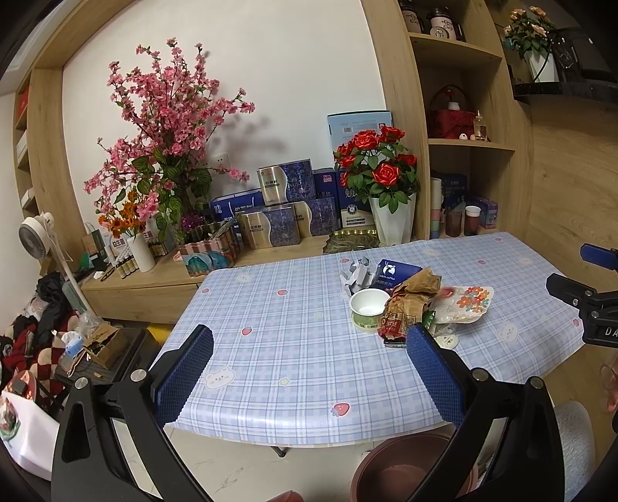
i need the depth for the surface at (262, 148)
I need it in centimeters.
100.8 cm

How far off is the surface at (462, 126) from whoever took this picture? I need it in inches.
27.9 in

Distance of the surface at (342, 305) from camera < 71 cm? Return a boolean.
true

